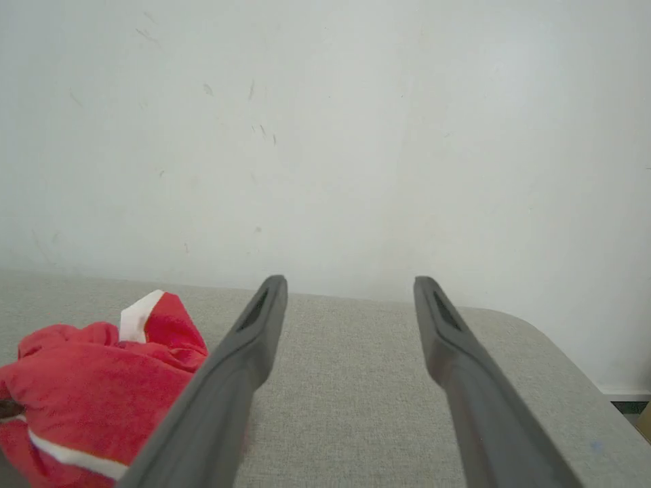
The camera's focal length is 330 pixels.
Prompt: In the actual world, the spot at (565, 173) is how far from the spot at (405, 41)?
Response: Estimated: 341 mm.

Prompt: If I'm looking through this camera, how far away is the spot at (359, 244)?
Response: It's about 592 mm away.

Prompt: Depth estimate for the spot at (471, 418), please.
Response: I'd say 61 mm.

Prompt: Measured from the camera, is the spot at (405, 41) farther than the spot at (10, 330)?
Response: yes

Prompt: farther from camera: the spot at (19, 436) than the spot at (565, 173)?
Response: no

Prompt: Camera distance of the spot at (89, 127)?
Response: 529 mm, roughly.

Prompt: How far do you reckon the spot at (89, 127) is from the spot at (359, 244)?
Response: Somewhere around 463 mm.

